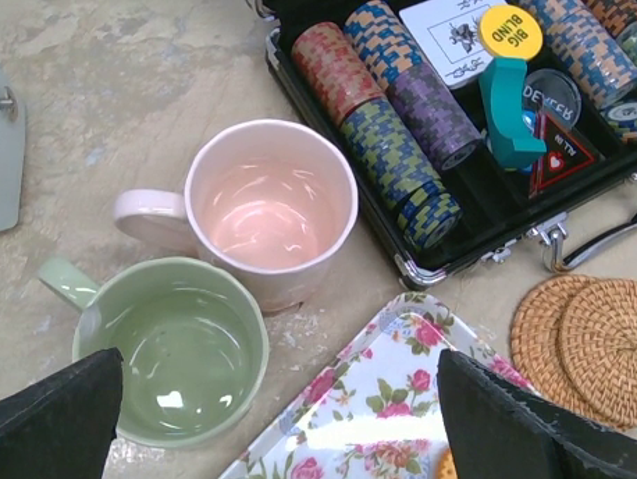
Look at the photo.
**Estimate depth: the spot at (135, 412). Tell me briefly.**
Close to 0.291 m.

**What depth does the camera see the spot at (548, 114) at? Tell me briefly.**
About 0.399 m.

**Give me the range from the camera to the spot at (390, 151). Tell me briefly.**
Estimated at 0.346 m.

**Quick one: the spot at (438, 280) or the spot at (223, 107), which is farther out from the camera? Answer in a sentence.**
My answer is the spot at (223, 107).

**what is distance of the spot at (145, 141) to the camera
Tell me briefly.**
Close to 0.377 m.

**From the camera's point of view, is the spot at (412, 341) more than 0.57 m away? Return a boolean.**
false

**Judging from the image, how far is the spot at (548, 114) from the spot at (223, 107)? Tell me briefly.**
Looks like 0.235 m.

